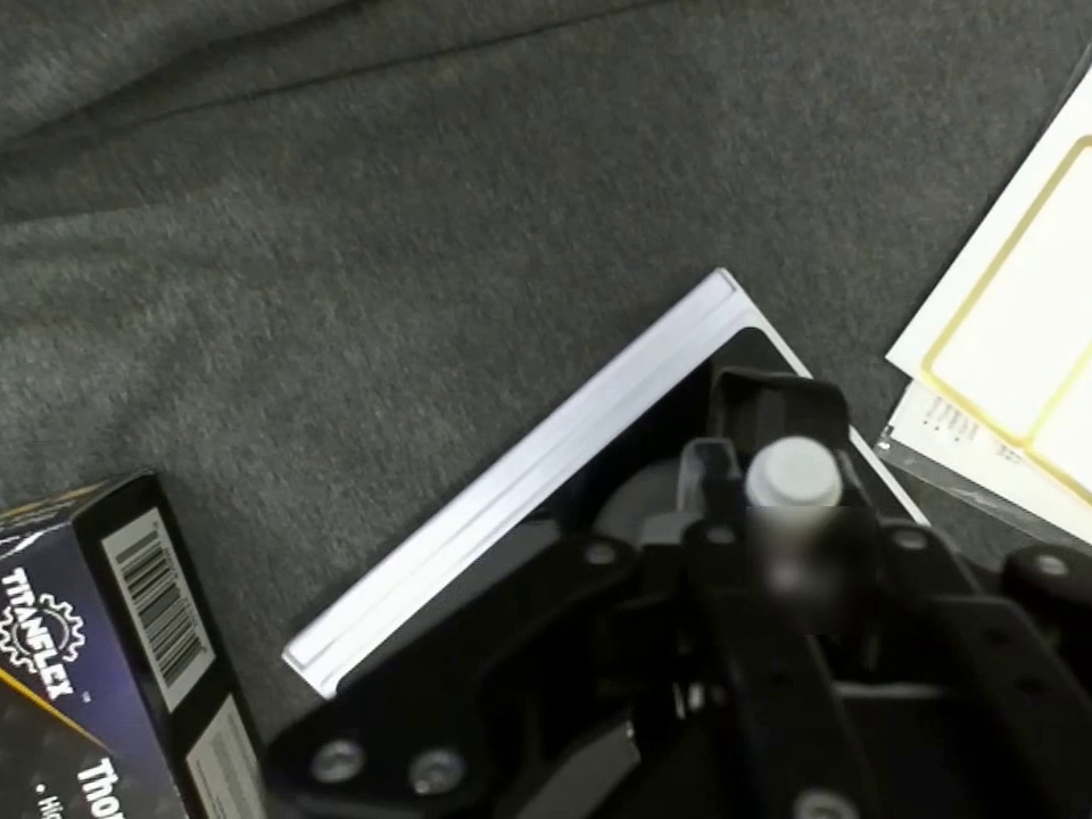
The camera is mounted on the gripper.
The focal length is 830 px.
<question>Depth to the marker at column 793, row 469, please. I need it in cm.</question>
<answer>14.3 centimetres</answer>
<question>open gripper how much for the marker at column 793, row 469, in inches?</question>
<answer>0.6 inches</answer>
